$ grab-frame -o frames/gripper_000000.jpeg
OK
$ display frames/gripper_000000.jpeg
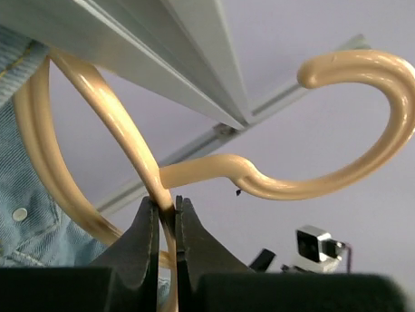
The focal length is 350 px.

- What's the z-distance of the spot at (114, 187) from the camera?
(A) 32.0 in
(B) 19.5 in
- A
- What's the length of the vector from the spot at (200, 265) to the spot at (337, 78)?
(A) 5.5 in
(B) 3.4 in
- B
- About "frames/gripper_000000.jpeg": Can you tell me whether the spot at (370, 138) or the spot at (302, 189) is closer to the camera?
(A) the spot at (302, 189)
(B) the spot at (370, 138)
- A
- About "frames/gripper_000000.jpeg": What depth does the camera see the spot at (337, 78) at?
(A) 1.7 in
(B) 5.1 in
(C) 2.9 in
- B
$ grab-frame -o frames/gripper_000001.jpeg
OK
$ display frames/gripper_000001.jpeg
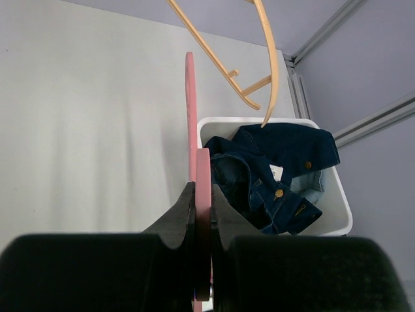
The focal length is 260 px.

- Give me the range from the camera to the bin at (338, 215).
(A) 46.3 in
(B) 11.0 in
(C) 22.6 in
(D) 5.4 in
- C
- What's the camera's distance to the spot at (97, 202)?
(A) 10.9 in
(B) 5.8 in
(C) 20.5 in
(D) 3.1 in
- C
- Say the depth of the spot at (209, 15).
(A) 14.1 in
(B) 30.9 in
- B
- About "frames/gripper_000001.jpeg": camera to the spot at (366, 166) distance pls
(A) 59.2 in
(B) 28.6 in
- B
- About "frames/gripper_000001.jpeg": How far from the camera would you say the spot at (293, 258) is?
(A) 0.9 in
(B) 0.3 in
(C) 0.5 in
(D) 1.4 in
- D
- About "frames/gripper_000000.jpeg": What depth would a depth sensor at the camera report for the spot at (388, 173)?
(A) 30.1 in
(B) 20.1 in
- A
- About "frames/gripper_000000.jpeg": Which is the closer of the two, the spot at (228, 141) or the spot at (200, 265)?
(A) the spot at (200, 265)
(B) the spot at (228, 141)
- A
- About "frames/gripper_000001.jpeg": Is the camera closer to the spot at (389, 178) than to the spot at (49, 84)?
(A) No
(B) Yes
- A
